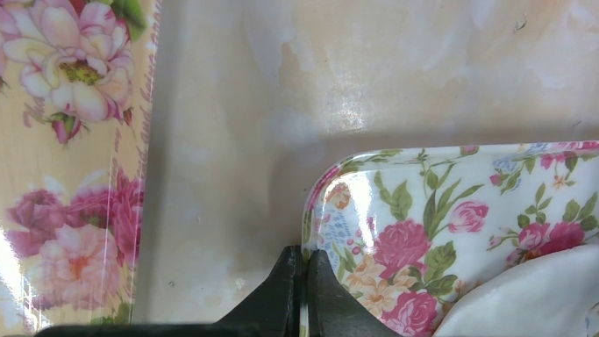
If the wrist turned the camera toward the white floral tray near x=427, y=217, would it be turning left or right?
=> right
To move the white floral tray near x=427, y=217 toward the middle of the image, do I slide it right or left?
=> left
